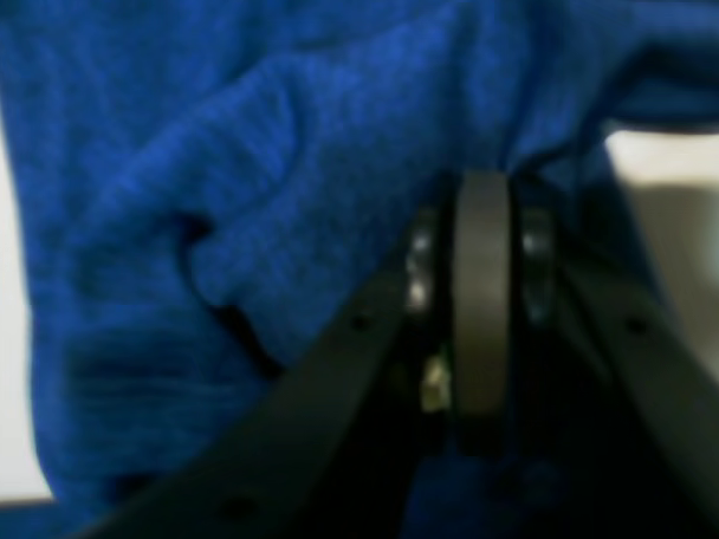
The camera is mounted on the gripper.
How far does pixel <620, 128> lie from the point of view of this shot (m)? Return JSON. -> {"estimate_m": 0.112}
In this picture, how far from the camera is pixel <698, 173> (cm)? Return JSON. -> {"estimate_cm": 11.4}
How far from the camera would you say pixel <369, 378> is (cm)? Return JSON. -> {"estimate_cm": 7.7}
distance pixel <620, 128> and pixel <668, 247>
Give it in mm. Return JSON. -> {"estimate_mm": 26}
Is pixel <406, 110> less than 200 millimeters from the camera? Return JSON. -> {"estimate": true}
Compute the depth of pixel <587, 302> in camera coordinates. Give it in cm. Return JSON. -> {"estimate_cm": 8.5}
